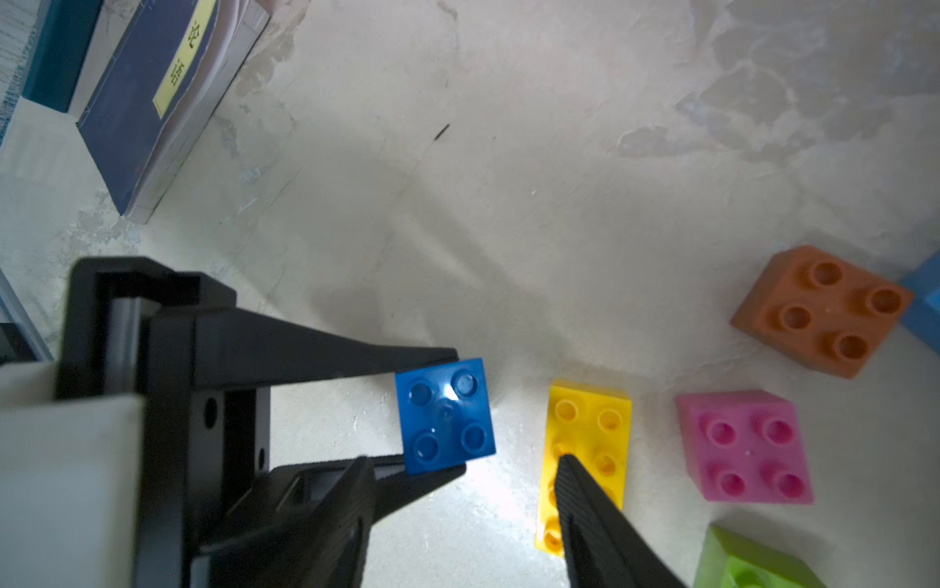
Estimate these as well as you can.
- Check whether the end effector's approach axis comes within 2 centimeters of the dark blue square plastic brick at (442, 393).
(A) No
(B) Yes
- B
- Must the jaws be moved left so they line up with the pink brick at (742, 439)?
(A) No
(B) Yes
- A
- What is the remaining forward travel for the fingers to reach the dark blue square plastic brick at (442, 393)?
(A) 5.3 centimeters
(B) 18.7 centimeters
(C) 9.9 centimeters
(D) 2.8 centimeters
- D
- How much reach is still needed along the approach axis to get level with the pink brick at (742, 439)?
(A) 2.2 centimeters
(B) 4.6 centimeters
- A
